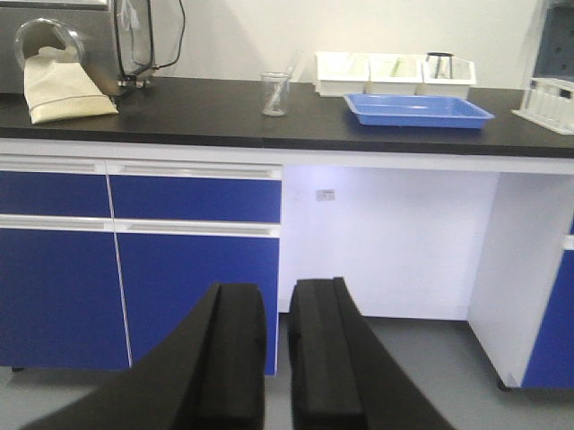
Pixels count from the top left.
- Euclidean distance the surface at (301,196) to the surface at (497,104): 63 centimeters
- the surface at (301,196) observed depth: 137 centimeters
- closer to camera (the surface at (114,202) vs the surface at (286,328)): the surface at (114,202)
